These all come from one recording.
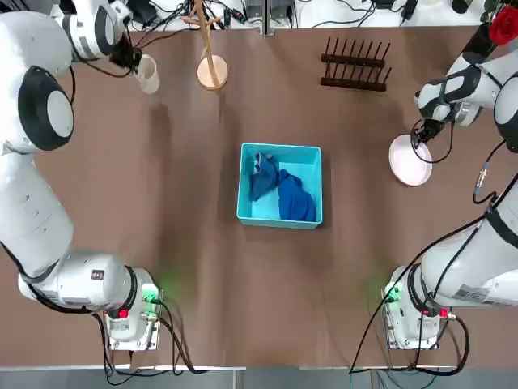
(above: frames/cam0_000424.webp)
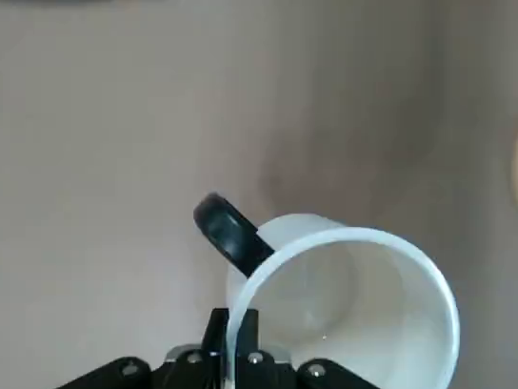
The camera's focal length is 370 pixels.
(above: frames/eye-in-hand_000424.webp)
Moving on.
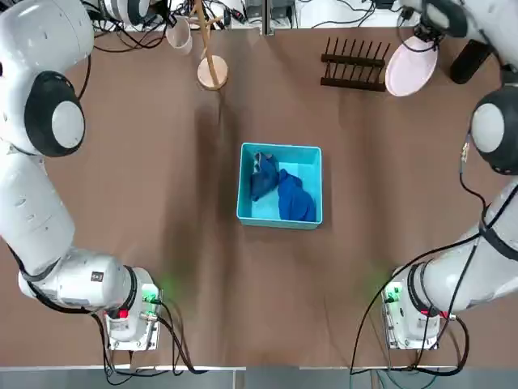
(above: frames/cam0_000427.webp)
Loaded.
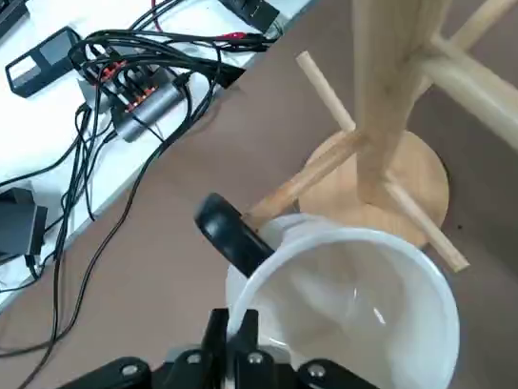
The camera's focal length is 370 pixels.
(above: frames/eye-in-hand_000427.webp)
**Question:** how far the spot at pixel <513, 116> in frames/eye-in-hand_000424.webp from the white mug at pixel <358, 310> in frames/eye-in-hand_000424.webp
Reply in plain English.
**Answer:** The distance separating the spot at pixel <513, 116> in frames/eye-in-hand_000424.webp and the white mug at pixel <358, 310> in frames/eye-in-hand_000424.webp is roughly 0.234 m.

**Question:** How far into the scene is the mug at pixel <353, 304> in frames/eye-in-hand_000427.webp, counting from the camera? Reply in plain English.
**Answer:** The z-distance from the camera to the mug at pixel <353, 304> in frames/eye-in-hand_000427.webp is 0.219 m.

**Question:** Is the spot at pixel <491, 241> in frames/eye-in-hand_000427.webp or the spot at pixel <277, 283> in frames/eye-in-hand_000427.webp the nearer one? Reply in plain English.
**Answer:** Measured from the camera, the closer of the spot at pixel <491, 241> in frames/eye-in-hand_000427.webp and the spot at pixel <277, 283> in frames/eye-in-hand_000427.webp is the spot at pixel <277, 283> in frames/eye-in-hand_000427.webp.

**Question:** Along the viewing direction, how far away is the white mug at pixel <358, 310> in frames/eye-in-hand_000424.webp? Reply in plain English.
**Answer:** As far as I can tell, the white mug at pixel <358, 310> in frames/eye-in-hand_000424.webp is 0.217 m from the camera.

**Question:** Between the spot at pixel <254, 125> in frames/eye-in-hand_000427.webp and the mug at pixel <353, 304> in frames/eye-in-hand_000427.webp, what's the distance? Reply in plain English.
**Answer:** Straight-line distance, the spot at pixel <254, 125> in frames/eye-in-hand_000427.webp to the mug at pixel <353, 304> in frames/eye-in-hand_000427.webp: 0.278 m.

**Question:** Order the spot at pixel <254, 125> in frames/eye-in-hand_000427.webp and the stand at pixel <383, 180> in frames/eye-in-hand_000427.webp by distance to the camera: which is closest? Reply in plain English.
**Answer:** When the spot at pixel <254, 125> in frames/eye-in-hand_000427.webp and the stand at pixel <383, 180> in frames/eye-in-hand_000427.webp are compared by distance to the camera, the closer is the stand at pixel <383, 180> in frames/eye-in-hand_000427.webp.

